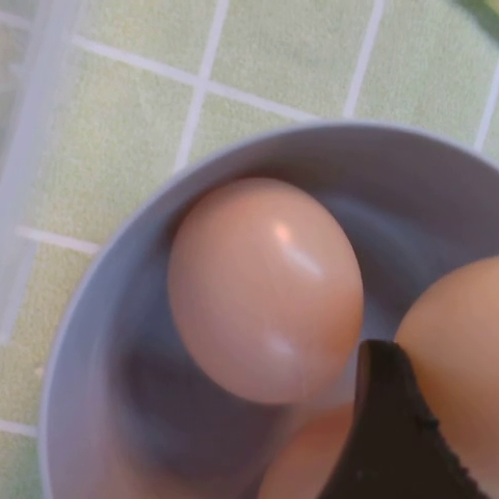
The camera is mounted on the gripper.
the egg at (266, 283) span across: 1.7 in.
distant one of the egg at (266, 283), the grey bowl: The grey bowl.
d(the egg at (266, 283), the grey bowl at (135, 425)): 2.4 in.
